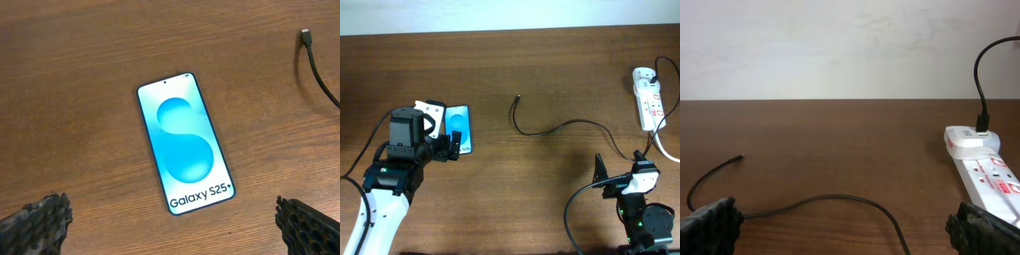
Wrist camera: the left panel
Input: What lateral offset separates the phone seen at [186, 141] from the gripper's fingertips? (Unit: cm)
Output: My estimate is 1.0 centimetres right.
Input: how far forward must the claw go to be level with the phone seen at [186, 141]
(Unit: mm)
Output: Still 160 millimetres.
